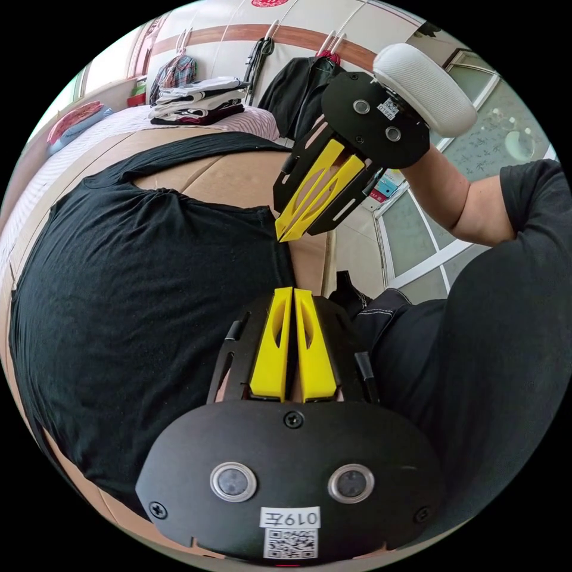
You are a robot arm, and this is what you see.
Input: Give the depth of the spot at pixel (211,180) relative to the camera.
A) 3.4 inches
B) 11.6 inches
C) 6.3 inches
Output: B
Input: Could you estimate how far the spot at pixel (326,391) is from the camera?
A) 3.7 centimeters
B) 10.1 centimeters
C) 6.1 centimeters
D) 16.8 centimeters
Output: C
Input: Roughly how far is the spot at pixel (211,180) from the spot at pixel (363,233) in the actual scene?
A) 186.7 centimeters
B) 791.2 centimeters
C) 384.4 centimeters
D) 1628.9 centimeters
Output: A
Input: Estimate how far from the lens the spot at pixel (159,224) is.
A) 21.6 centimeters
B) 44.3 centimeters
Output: A
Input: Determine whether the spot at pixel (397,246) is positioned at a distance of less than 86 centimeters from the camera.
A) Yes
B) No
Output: B
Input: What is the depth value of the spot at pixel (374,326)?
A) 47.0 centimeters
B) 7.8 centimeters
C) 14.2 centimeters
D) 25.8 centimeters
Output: D
